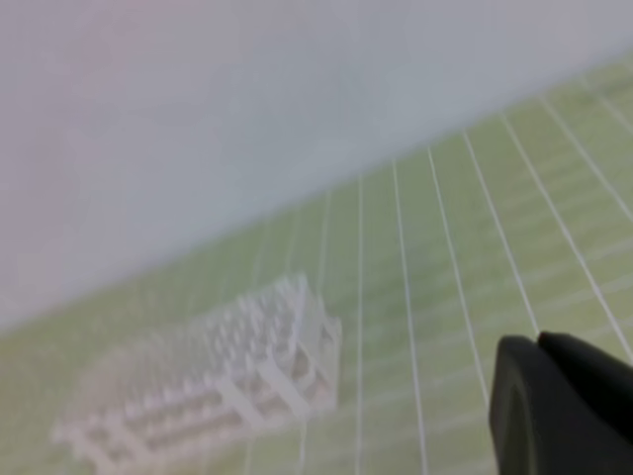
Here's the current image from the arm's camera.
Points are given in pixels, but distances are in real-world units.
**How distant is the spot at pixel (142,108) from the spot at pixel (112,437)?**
44.9 centimeters.

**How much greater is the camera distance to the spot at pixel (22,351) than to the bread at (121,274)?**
No bread in view, so I can't say.

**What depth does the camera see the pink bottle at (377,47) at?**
This image doesn't seem to have a pink bottle in it.

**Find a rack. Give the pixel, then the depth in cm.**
(298,371), 46.4 centimeters

